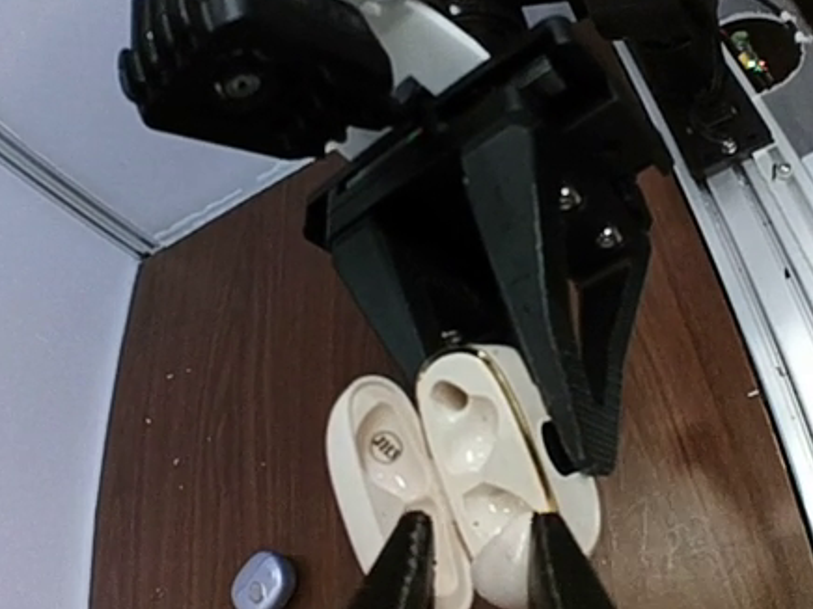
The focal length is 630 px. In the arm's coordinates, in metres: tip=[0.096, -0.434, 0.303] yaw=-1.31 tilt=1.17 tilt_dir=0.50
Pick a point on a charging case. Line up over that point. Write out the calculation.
Charging case: pixel (465, 460)
Going straight down, the gripper lands at: (522, 551)
Error right in the picture ~ -0.012 m
Error up in the picture ~ 0.019 m
Picture right, in the arm's axes = (cos(yaw), sin(yaw)) = (cos(-1.31), sin(-1.31)) = (0.258, -0.966)
Picture up, in the arm's axes = (-sin(yaw), cos(yaw)) = (0.966, 0.258)
Move = error right * picture right + error up * picture up = -0.012 * (0.258, -0.966) + 0.019 * (0.966, 0.258) = (0.015, 0.016) m
Target = tip + move = (0.096, -0.434) + (0.015, 0.016) = (0.111, -0.418) m
Length of the move = sqrt(0.015**2 + 0.016**2) = 0.022 m
Lined up before moving (within 0.02 m)? 0.022 >= 0.02, so no
